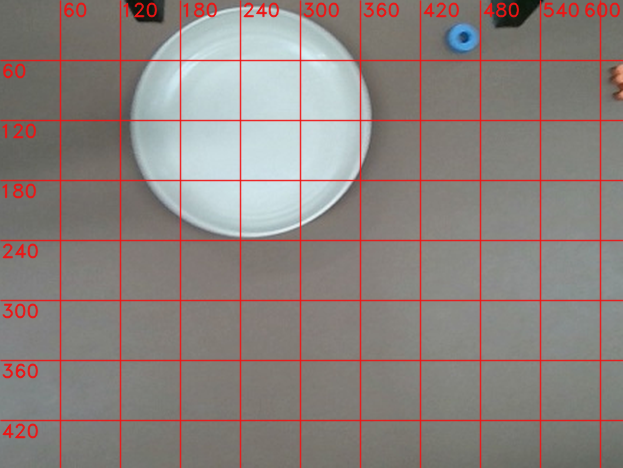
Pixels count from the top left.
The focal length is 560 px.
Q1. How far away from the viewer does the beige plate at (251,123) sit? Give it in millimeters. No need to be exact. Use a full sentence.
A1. The camera is separated from the beige plate at (251,123) by 479 mm.

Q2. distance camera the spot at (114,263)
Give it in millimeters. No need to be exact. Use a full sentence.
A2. Seen from the camera, the spot at (114,263) lies at a depth of 468 mm.

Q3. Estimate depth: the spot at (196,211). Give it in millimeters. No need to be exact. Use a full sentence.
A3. The spot at (196,211) has a depth from the camera of 461 mm.

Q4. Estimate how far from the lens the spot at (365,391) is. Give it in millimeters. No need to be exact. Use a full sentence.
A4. The camera is separated from the spot at (365,391) by 470 mm.

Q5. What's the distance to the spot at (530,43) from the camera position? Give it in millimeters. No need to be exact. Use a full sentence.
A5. The depth of the spot at (530,43) is 501 mm.

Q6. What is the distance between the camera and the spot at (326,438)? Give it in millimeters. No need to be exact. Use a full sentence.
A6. The z-distance from the camera to the spot at (326,438) is 466 mm.

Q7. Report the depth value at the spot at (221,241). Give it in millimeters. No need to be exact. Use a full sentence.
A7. Looking through the camera, the spot at (221,241) is about 474 mm away.

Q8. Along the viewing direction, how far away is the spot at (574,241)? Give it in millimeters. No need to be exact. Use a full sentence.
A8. Relative to the camera, the spot at (574,241) sits at a depth of 488 mm.

